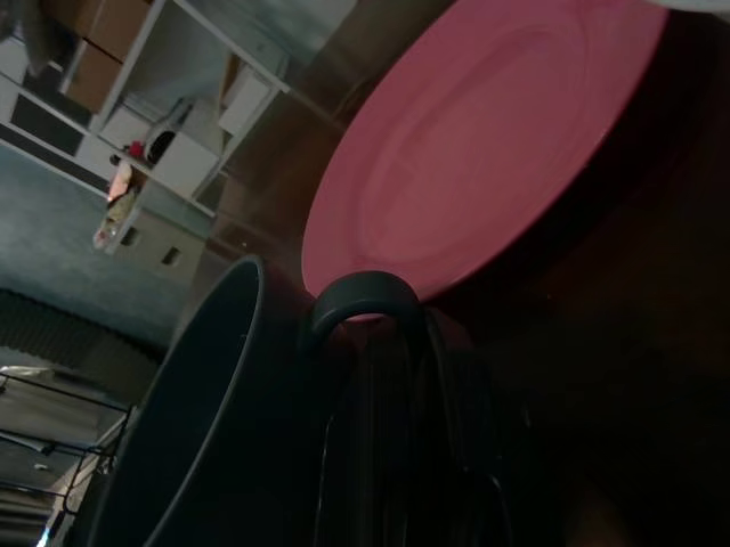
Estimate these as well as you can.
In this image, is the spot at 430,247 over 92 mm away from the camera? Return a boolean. True
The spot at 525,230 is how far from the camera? It's 13.6 cm away.
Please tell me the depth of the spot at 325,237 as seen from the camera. About 27.2 cm.
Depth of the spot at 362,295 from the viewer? Depth: 10.1 cm.
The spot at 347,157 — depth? Depth: 30.7 cm.
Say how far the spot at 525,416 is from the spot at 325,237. It's about 20.9 cm.
